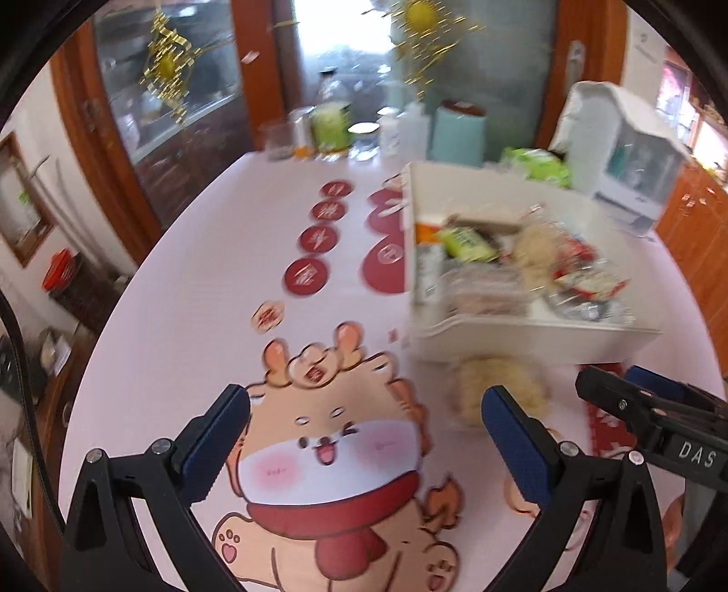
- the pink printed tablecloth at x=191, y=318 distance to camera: 0.29 m
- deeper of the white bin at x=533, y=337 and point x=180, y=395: point x=180, y=395
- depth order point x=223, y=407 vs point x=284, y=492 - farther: point x=284, y=492
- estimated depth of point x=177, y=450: 0.06 m
